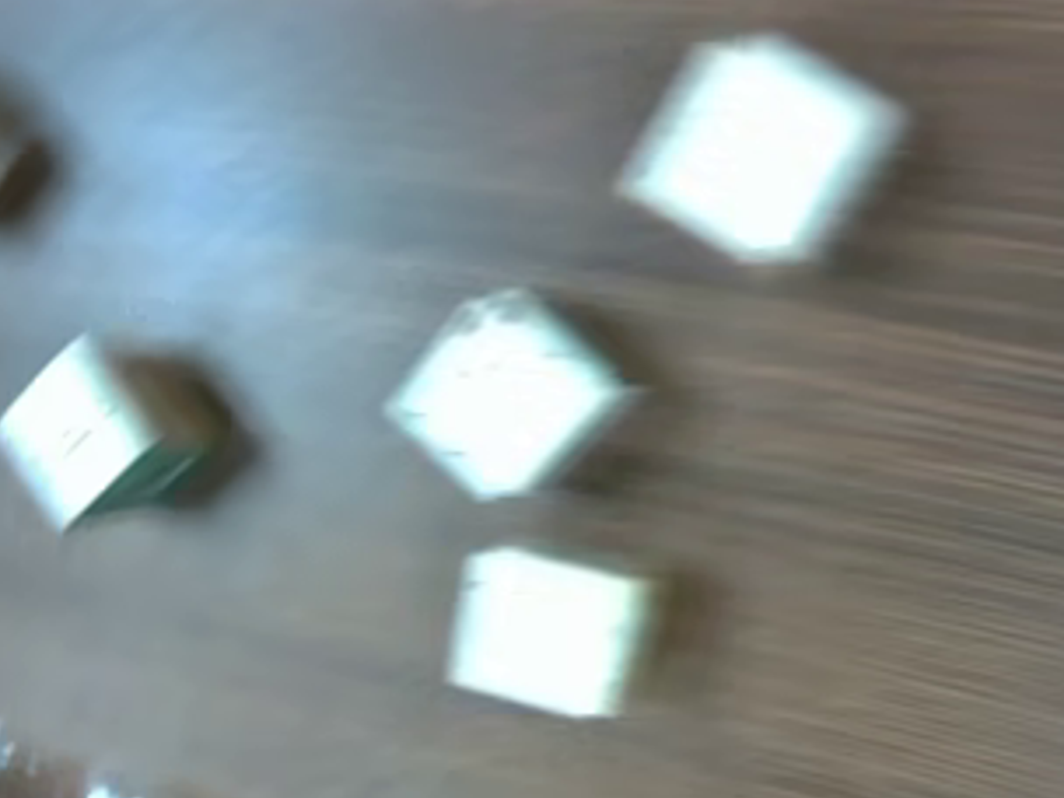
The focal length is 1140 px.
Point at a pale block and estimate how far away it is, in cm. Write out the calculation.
Pixel: (771, 138)
Edge pixels: (711, 244), (817, 59)
Span in pixels = sqrt((817 - 711)^2 + (244 - 59)^2) = 213 px
Physical span ≈ 3.6 cm
Depth = focal length * physical span / span in pixels = 1140 * 3.6 / 213 = 19.3 cm
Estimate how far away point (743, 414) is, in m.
0.239
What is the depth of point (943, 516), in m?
0.229
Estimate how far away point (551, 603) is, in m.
0.225
